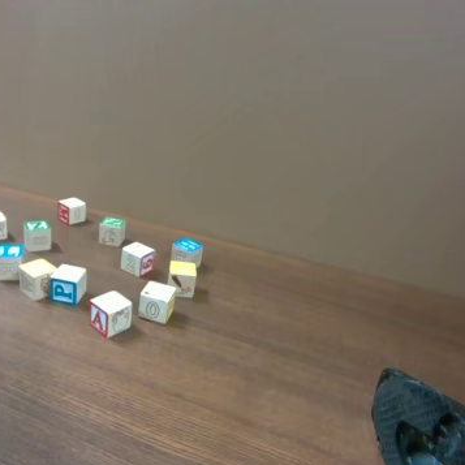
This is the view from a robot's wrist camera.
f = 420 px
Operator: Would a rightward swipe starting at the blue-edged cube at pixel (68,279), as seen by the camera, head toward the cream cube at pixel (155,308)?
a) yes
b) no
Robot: a)
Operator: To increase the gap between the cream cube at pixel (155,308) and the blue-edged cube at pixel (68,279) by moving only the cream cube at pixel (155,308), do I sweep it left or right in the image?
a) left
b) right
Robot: b)
